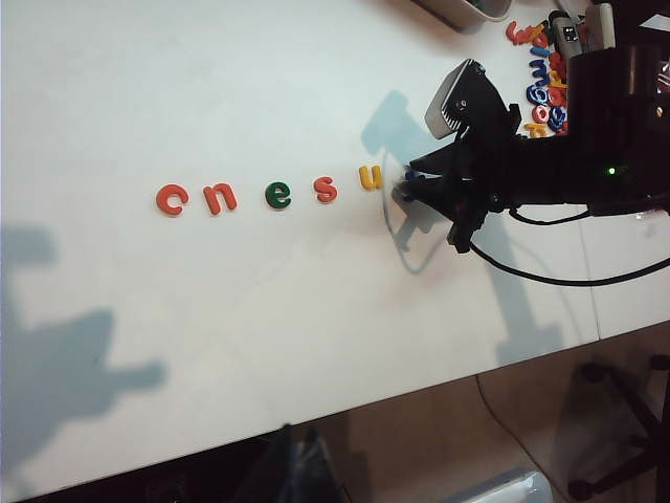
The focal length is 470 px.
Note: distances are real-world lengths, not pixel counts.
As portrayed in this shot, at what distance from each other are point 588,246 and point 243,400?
48.6cm

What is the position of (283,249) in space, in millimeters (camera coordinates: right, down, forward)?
(-55, -3, 427)

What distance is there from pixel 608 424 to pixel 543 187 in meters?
1.703

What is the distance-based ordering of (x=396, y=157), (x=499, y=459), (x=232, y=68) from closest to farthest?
(x=232, y=68), (x=396, y=157), (x=499, y=459)

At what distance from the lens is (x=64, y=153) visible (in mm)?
356

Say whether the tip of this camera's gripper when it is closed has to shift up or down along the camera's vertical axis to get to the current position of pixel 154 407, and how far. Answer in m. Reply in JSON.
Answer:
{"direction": "down", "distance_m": 0.079}

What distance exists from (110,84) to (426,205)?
0.316 metres

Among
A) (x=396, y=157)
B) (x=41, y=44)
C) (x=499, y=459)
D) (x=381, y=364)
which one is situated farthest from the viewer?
(x=499, y=459)

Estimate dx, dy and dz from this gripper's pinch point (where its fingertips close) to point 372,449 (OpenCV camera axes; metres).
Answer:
(0.086, 0.493, 1.197)

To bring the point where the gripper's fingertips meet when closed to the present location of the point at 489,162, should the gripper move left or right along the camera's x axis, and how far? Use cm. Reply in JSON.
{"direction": "right", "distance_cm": 13.4}

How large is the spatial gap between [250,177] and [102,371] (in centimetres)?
19.4

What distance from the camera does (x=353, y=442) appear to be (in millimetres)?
1270

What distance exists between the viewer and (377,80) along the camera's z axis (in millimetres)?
502

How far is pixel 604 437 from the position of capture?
1.717 m

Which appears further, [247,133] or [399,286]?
[399,286]

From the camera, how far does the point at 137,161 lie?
0.380 metres

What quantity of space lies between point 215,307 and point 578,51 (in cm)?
59.0

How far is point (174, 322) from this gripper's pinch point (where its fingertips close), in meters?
0.308

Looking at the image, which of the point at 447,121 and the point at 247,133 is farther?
the point at 247,133

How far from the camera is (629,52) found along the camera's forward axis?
31.9cm

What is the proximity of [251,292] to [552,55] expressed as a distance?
521 millimetres

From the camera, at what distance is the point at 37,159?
34.8 cm

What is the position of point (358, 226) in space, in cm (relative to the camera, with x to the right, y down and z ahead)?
(1.4, -2.6, 46.7)

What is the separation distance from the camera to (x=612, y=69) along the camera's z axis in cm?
32.5

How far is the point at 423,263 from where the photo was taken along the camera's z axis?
0.499m

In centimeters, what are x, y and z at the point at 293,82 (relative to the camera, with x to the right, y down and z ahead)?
(-4.8, -16.3, 45.5)
